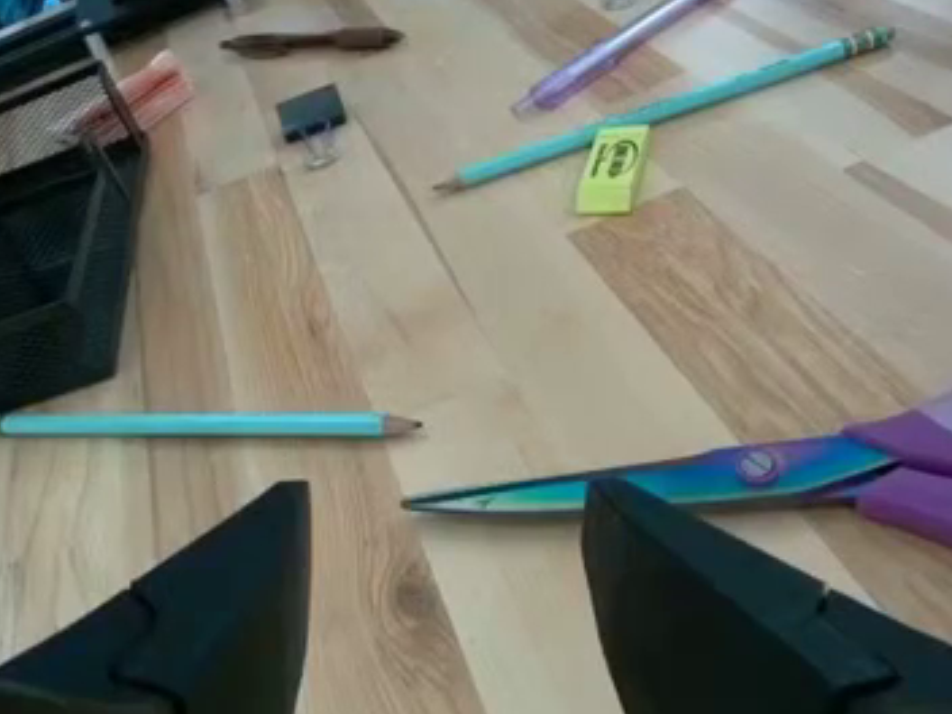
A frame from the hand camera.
Query: Laying a cloth over one half of the frame, left or right, which half leaves the black clip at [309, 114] uncovered?
Result: right
Query: Is it false that the black clip sits left of the photo's centre?
Result: no
